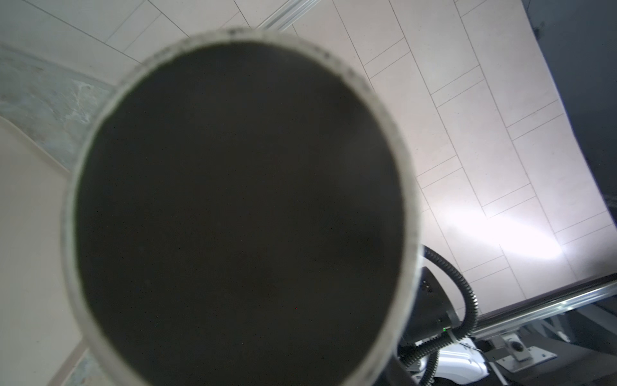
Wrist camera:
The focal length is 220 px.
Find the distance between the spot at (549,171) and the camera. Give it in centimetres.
59.0 cm
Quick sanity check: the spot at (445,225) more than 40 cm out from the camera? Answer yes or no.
yes
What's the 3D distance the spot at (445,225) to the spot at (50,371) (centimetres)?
83.6 cm
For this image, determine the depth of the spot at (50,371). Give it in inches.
8.9 in
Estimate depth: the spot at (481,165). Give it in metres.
0.613 m
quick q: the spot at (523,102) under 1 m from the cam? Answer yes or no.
yes
